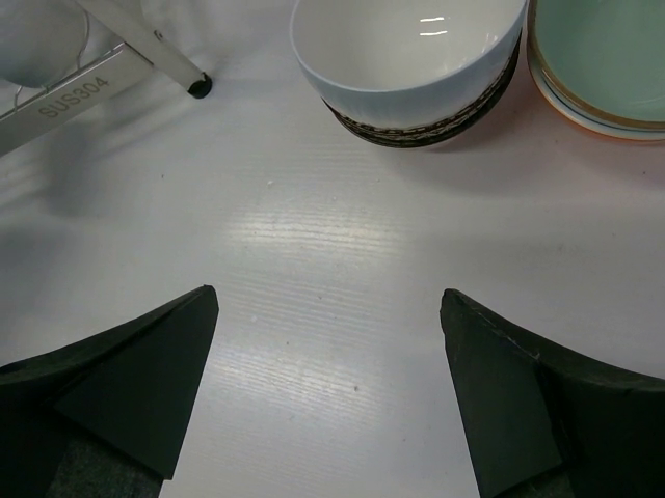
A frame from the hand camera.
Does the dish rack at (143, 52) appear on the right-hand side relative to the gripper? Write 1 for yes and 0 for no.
0
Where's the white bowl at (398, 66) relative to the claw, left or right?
Right
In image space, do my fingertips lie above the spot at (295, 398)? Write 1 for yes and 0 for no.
1
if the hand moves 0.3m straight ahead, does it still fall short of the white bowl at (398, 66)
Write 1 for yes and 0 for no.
0
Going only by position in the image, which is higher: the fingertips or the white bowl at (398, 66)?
The white bowl at (398, 66)
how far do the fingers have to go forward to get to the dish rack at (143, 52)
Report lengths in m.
0.224m
